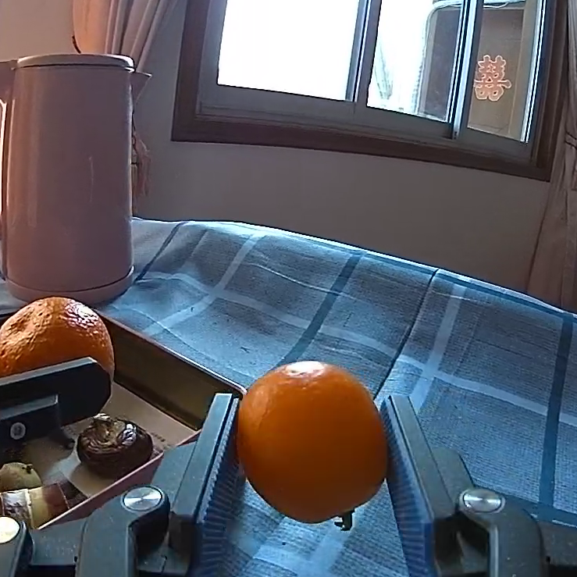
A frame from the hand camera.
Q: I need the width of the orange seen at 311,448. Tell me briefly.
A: Side to side, the width of the orange seen at 311,448 is about 3.3 cm.
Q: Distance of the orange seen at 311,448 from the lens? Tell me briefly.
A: In this image, the depth of the orange seen at 311,448 is roughly 10.0 cm.
